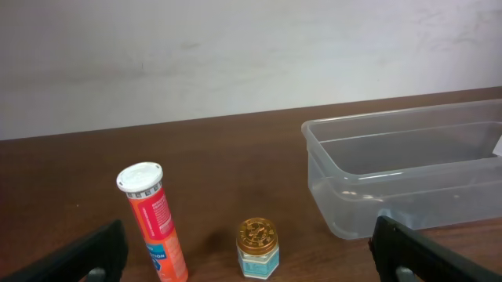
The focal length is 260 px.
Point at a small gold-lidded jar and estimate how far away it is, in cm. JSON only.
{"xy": [257, 248], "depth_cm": 23.4}
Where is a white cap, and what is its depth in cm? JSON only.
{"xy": [141, 177], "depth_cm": 19.6}
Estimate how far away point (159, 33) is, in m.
0.524
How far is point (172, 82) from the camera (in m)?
0.575
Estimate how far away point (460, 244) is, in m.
0.279
